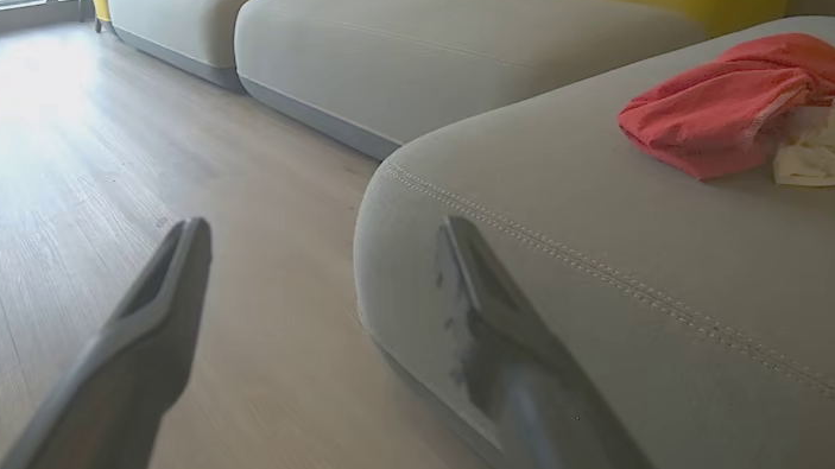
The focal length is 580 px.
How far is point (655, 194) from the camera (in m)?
0.494
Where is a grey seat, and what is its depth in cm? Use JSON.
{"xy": [832, 338], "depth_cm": 35.1}
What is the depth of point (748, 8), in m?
1.154
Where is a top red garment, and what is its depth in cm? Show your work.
Position in the image: (704, 121)
Edge pixels: (744, 43), (772, 147)
Apparent size = √((772 - 744)² + (147 - 43)²) = 108 px
True size ≈ 9.4 cm
Depth = focal length × true size / apparent size = 580 × 9.4 / 108 = 50.5 cm
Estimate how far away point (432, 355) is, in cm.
62.1
